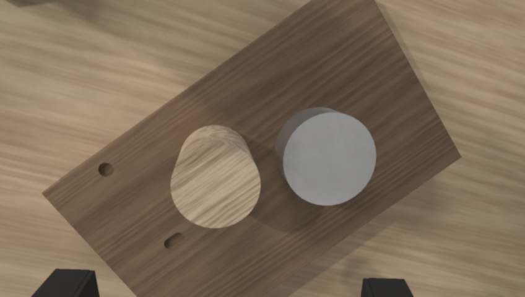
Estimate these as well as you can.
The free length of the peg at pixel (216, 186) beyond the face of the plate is 4.8 cm.
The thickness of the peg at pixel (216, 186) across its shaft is 3.8 cm.
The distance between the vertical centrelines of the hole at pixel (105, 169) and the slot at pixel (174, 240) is 5.4 cm.
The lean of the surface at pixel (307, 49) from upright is 90°.
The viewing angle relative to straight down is 14°.
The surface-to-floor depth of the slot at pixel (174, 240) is 0.3 cm.
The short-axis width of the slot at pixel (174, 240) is 0.7 cm.
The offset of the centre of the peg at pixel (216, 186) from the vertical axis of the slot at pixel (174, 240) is 5.2 cm.
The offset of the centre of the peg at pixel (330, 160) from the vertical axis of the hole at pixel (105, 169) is 11.4 cm.
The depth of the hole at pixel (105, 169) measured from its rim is 0.3 cm.
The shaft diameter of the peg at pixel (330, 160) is 4.8 cm.
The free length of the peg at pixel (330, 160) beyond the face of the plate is 2.5 cm.
